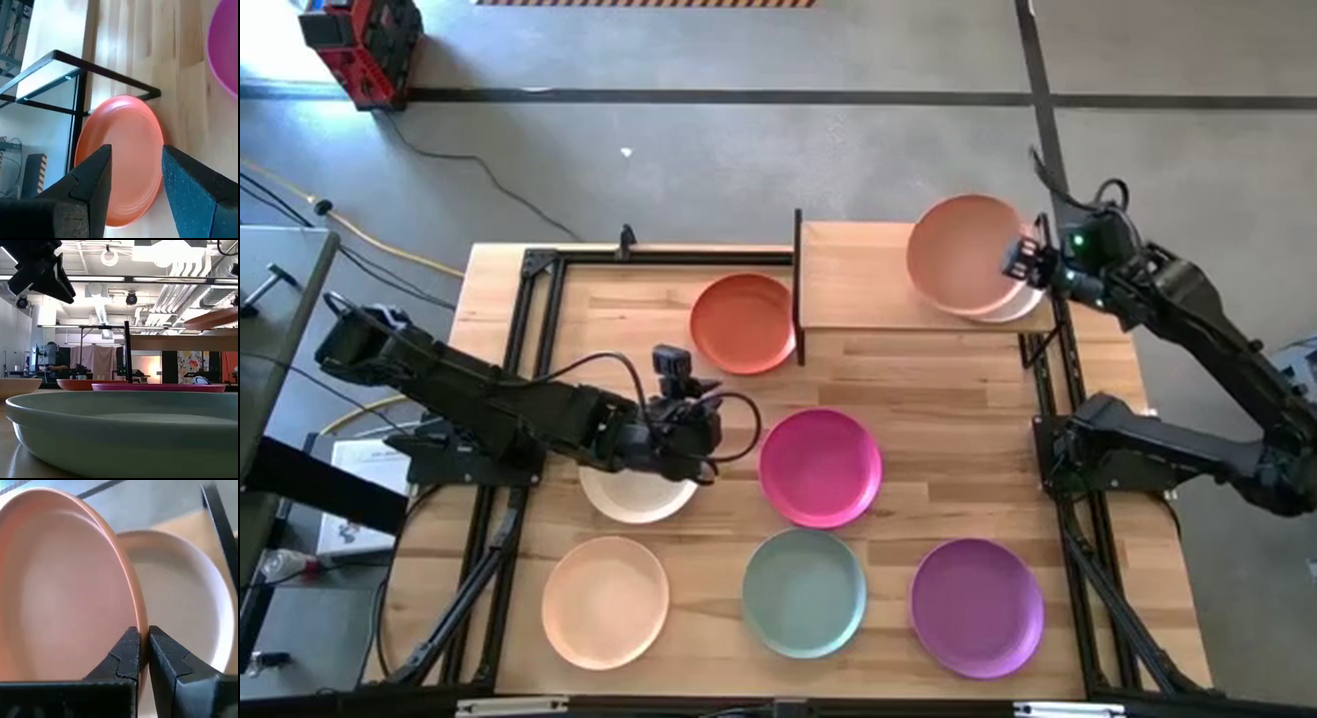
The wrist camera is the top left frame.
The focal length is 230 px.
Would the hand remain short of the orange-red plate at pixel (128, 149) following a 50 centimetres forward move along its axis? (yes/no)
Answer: No.
